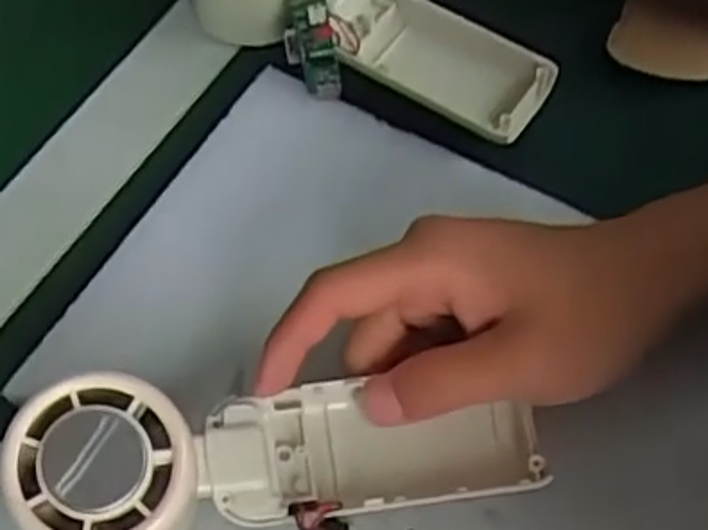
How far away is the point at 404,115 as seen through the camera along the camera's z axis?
0.41 m

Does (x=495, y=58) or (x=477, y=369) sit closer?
(x=477, y=369)

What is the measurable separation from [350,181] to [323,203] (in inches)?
0.55

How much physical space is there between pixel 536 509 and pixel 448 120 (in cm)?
15.9

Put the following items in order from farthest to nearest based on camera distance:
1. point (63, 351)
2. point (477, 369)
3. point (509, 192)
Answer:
point (509, 192) > point (63, 351) > point (477, 369)

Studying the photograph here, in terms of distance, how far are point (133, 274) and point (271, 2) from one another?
13.1 centimetres

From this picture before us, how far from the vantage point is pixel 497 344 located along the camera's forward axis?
0.31 m

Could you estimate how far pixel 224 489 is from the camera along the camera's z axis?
0.994 feet

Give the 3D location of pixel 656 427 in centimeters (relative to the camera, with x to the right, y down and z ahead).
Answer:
(10.2, 5.5, 33.7)

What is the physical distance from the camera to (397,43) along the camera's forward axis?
42.5cm

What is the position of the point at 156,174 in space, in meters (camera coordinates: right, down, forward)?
(-0.081, -0.037, 0.410)

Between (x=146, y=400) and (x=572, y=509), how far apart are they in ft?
0.47

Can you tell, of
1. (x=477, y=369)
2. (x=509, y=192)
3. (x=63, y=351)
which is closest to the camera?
(x=477, y=369)

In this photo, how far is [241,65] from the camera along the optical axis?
1.465 ft

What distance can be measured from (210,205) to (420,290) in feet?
0.42

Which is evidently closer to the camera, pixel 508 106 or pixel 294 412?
pixel 294 412

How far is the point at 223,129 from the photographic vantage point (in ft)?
1.33

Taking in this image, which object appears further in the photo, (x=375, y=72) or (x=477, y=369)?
(x=375, y=72)

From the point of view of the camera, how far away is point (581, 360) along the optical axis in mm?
303

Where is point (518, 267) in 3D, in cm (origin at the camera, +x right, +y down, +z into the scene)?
(5.0, 0.1, 30.6)

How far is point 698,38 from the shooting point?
0.45 metres

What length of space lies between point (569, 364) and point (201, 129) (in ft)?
0.63

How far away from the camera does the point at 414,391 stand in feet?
1.02
